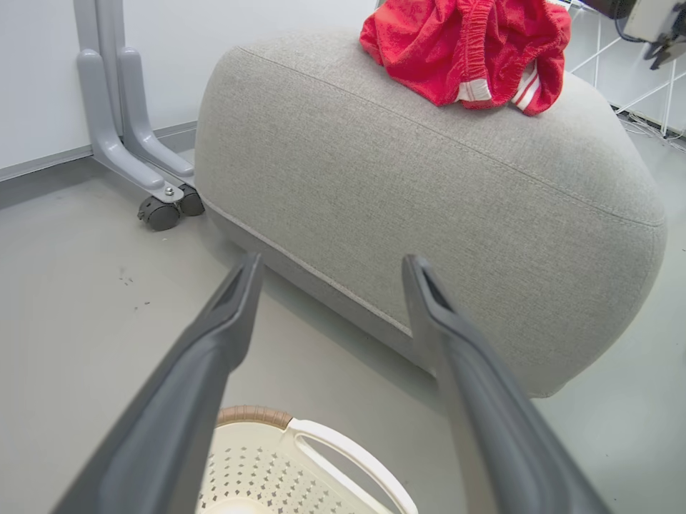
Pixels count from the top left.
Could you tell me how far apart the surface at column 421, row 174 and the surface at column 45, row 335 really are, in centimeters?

roughly 47.2 cm

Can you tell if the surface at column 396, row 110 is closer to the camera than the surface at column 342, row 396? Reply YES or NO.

YES

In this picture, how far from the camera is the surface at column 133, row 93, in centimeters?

roughly 58.0 cm

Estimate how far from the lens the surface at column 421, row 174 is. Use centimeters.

roughly 33.4 cm

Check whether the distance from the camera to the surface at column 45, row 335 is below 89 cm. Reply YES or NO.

YES

